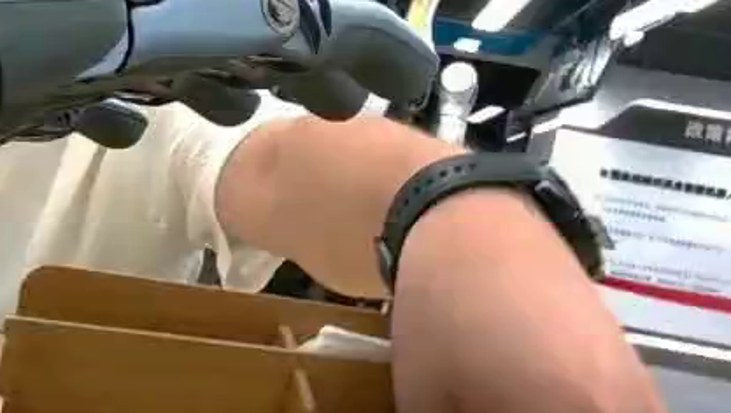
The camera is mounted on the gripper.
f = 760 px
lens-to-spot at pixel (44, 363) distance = 9.0 inches
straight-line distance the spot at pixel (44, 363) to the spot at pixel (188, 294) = 2.3 inches
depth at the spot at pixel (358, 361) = 9.4 inches
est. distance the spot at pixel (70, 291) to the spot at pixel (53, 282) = 0.3 inches
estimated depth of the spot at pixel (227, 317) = 10.8 inches
